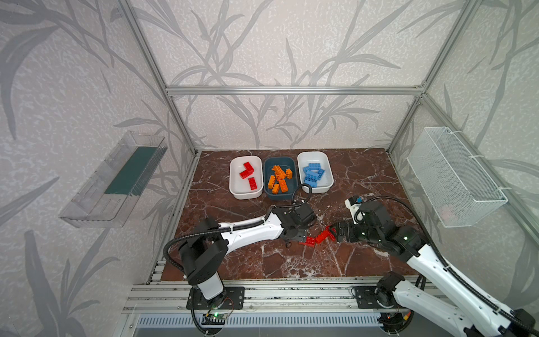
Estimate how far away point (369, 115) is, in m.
1.096
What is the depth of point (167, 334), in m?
0.694
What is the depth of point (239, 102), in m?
1.027
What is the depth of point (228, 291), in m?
0.759
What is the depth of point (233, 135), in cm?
118.6
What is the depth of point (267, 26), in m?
0.785
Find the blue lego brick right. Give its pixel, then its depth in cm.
(306, 170), 110.7 cm
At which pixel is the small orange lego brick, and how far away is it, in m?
(288, 173), 1.069 m
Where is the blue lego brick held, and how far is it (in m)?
(312, 166), 1.132 m
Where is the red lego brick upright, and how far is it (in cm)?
(249, 171), 109.1 cm
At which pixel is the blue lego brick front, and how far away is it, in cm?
(320, 172), 109.1 cm
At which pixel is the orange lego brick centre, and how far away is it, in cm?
(275, 191), 101.5 cm
